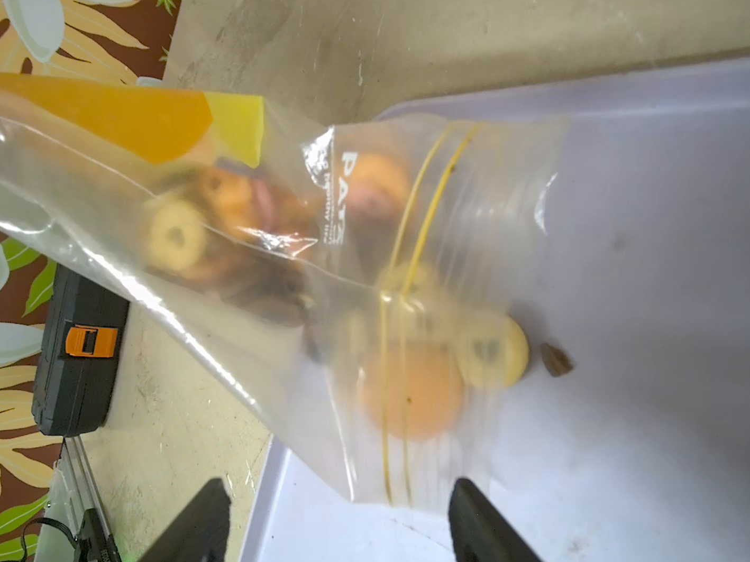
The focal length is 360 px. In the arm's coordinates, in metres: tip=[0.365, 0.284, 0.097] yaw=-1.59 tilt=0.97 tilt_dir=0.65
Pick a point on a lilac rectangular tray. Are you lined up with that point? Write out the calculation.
Lilac rectangular tray: at (656, 200)
Going straight down, the gripper lands at: (466, 459)
Error right in the picture ≈ 0.076 m
Error up in the picture ≈ 0.088 m
Picture right, in the arm's axes = (cos(yaw), sin(yaw)) = (cos(-1.59), sin(-1.59)) = (-0.019, -1.000)
Picture up, in the arm's axes = (-sin(yaw), cos(yaw)) = (1.000, -0.019)
Move = error right × picture right + error up × picture up = 0.076 × (-0.019, -1.000) + 0.088 × (1.000, -0.019) = (0.087, -0.078) m
Target = tip + move = (0.365, 0.284) + (0.087, -0.078) = (0.452, 0.206) m
Distance to move = √(0.087² + (-0.078)²) = 0.117 m
Lined up (within 0.02 m)? 0.117 ≥ 0.02, so no
